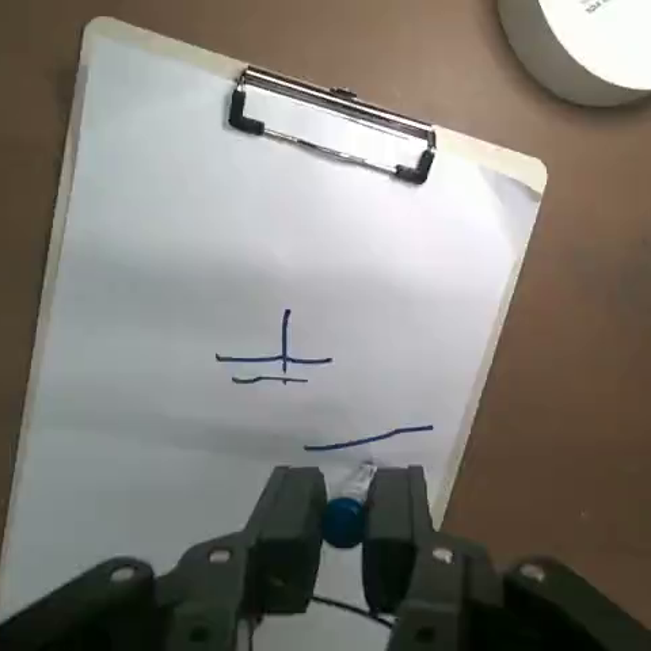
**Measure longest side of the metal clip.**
3.8 inches

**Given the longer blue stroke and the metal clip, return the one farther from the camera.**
the longer blue stroke

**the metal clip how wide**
1.2 inches

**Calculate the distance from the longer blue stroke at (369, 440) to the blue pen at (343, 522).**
5.9 inches

